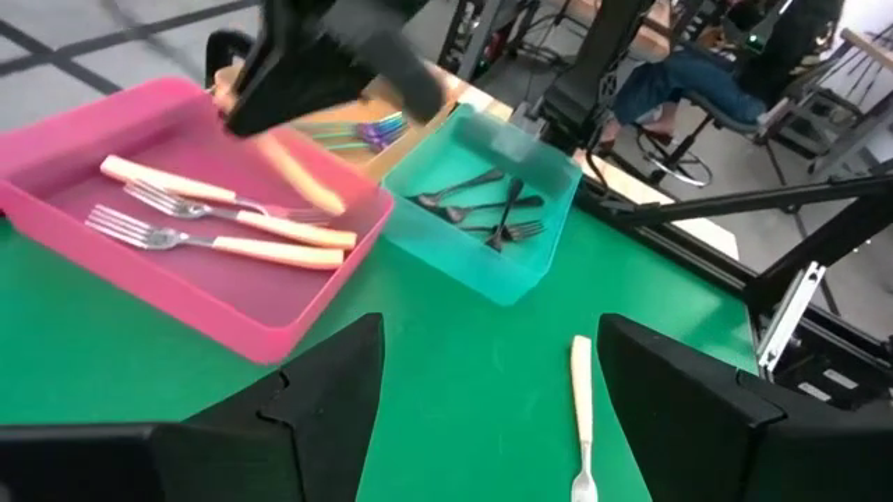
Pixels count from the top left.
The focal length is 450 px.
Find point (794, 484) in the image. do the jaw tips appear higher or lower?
higher
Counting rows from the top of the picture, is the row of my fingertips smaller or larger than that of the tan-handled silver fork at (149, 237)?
larger
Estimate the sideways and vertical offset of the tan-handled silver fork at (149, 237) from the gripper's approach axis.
left by 26.3 centimetres, down by 5.9 centimetres
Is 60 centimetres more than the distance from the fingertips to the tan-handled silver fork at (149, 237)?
yes
